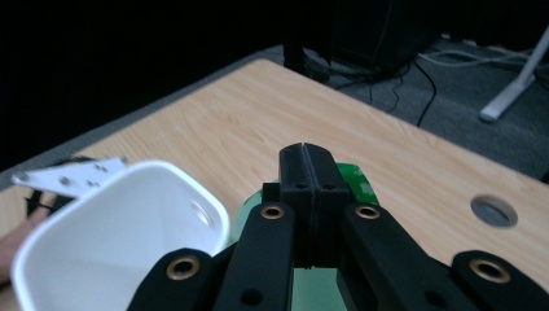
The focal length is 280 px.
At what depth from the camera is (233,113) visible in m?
0.548

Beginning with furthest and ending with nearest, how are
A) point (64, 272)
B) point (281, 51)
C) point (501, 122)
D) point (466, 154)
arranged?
1. point (281, 51)
2. point (501, 122)
3. point (466, 154)
4. point (64, 272)

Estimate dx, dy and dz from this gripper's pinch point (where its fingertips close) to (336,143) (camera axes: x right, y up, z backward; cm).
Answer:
(9.3, 2.6, -35.2)

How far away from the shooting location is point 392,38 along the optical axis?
145.9cm

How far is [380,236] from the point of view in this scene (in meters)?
0.063

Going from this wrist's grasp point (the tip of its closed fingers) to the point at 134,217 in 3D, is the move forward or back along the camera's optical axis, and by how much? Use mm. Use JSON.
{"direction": "forward", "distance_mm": 137}

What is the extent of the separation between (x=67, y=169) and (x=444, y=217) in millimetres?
425

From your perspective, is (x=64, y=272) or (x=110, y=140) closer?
(x=64, y=272)

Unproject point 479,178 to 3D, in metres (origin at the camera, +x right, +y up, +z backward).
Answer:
(0.286, -0.032, -0.389)

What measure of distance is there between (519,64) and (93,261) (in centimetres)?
217.1

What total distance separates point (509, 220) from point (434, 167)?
0.106 metres

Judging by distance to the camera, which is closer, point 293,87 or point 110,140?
point 110,140

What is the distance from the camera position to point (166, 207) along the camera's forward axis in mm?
253

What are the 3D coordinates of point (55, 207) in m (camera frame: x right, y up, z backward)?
(-0.212, -0.051, -0.271)

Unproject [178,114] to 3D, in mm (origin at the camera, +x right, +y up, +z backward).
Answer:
(-193, 81, -564)

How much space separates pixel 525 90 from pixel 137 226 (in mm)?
1896

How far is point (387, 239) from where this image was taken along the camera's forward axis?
0.204 ft

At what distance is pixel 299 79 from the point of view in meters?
0.610

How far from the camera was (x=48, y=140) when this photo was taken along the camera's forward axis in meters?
1.105

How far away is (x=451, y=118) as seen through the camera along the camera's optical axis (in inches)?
54.13

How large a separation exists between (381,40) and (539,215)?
132.6 centimetres

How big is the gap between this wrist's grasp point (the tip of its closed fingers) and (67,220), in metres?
0.203

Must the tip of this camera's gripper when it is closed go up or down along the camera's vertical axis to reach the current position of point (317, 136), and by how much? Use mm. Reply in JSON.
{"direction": "up", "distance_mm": 38}

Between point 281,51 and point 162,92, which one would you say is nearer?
point 162,92

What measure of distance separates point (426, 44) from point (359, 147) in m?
1.748

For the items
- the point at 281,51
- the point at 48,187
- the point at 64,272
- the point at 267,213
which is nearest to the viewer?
the point at 267,213

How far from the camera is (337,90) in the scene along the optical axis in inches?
64.29
